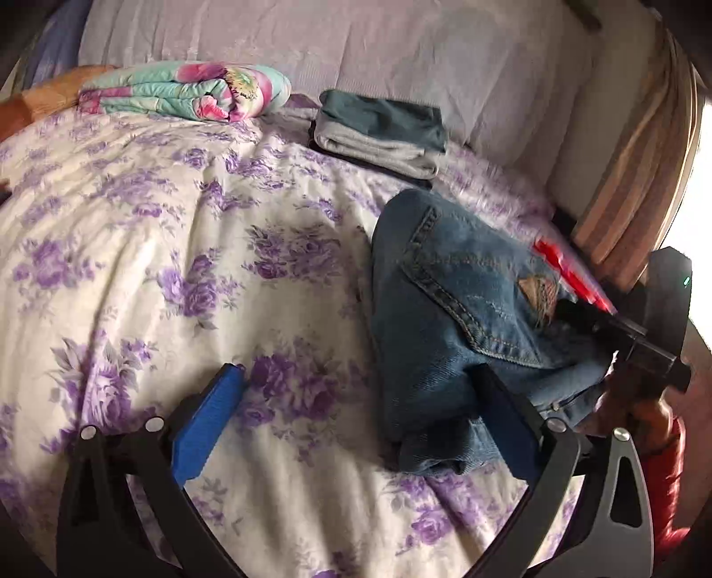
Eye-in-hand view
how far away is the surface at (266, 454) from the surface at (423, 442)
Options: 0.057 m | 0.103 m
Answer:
0.057 m
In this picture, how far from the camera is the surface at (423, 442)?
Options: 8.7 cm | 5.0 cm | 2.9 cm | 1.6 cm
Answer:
8.7 cm
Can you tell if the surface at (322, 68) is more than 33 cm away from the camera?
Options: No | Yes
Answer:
Yes
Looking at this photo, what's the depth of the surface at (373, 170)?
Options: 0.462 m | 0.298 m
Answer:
0.462 m
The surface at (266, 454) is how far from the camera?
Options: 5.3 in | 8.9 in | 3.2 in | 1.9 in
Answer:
3.2 in
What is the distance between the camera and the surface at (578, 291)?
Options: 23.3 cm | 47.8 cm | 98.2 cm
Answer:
47.8 cm
